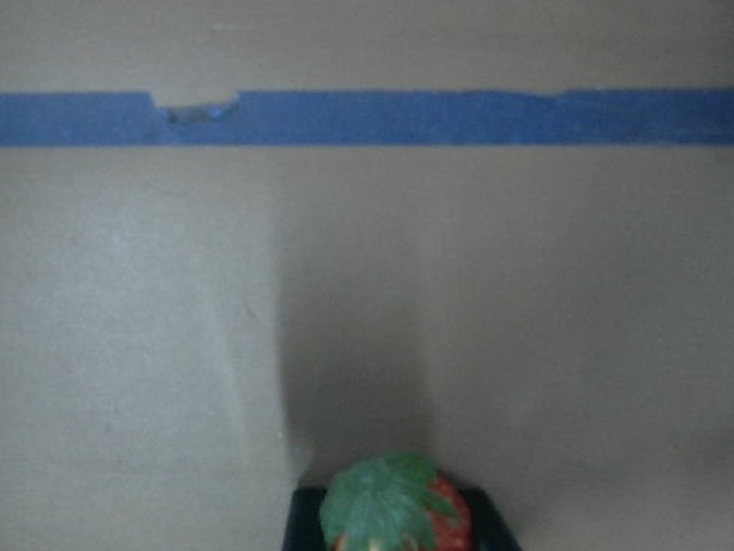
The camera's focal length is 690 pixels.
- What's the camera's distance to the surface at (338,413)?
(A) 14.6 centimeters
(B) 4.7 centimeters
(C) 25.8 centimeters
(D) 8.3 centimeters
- A
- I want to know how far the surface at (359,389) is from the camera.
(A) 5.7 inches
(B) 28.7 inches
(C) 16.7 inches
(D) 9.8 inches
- A
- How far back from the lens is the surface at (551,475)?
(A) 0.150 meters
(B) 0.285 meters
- A
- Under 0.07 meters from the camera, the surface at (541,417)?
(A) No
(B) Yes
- A
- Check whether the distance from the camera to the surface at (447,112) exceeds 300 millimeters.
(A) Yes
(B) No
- B
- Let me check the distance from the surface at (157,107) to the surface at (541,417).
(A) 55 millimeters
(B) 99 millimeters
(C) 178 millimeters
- B
